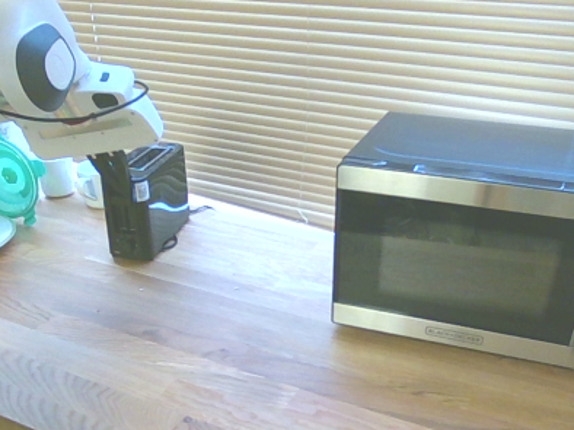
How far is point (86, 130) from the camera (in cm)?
81.6
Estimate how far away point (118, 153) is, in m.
0.86
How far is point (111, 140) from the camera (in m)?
0.83
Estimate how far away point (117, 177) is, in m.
0.90
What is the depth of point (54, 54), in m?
0.65
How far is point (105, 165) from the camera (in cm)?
87.6
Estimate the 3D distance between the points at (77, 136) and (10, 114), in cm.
16.4
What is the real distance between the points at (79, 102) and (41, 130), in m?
0.10
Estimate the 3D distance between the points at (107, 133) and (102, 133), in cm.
0.6
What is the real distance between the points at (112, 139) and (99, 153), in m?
0.04
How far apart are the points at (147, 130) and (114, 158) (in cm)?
8.5
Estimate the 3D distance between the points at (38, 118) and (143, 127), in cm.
14.3
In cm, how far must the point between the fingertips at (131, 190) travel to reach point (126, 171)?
5.1
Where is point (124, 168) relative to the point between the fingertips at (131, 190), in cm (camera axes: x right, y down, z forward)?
0.5, -2.4, -5.2
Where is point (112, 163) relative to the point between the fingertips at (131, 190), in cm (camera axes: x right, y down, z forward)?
-1.1, -3.0, -5.9
